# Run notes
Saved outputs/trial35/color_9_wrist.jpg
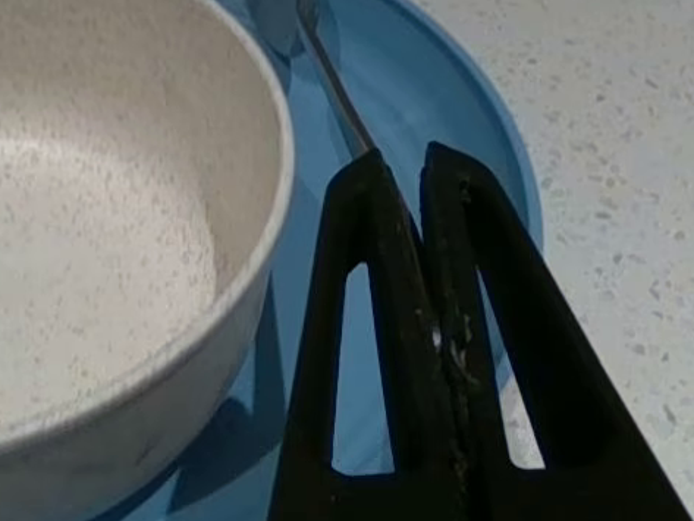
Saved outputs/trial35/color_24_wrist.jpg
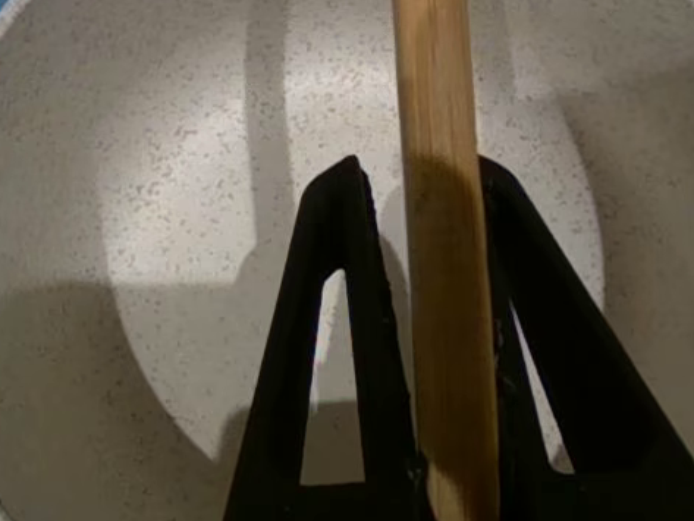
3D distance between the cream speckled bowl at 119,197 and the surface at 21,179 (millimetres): 28
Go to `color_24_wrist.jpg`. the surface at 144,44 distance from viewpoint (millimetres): 158
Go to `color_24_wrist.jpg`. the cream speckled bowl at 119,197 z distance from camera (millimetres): 170
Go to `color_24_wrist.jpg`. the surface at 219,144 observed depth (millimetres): 176
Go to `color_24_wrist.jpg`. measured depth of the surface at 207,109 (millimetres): 175
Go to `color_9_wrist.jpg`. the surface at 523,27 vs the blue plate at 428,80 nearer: blue plate at 428,80
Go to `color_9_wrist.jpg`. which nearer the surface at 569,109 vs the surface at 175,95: surface at 175,95
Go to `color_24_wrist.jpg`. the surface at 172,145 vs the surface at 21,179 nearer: surface at 21,179
